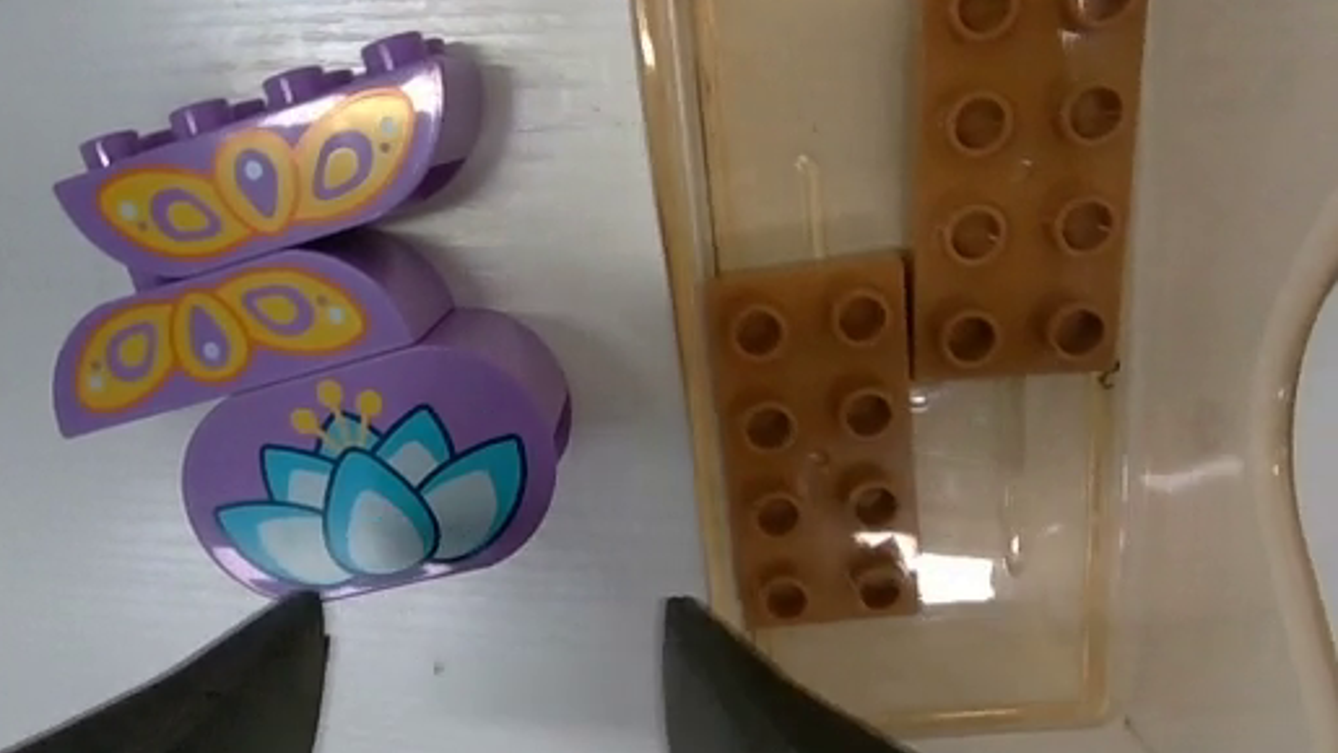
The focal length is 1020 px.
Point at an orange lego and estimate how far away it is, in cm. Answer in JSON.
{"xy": [1030, 29], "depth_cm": 14.4}
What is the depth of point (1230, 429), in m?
0.173
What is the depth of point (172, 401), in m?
0.162
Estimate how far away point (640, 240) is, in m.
0.175
